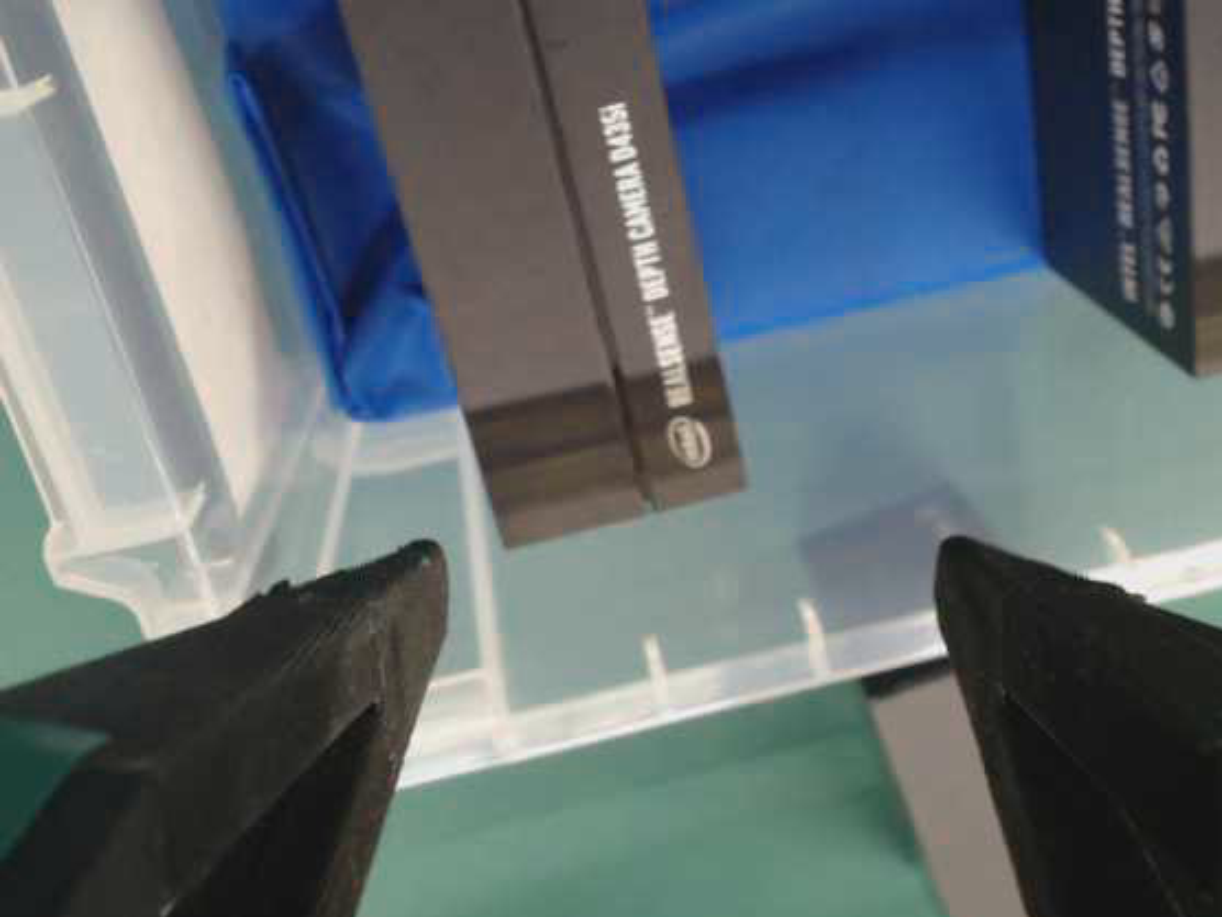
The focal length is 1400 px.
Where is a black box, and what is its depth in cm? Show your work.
Pixel: (519, 108)
Opposite edges: (424, 274), (686, 210)
Span in the image = √((686 − 424)² + (274 − 210)²) = 270 px
Real span ≈ 5.4 cm
Depth = focal length × real span / span in the image = 1400 × 5.4 / 270 = 28.0 cm
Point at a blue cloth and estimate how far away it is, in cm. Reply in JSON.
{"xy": [858, 152], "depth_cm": 37.6}
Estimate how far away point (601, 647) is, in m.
0.283
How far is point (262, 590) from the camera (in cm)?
27.1
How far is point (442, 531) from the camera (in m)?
0.328
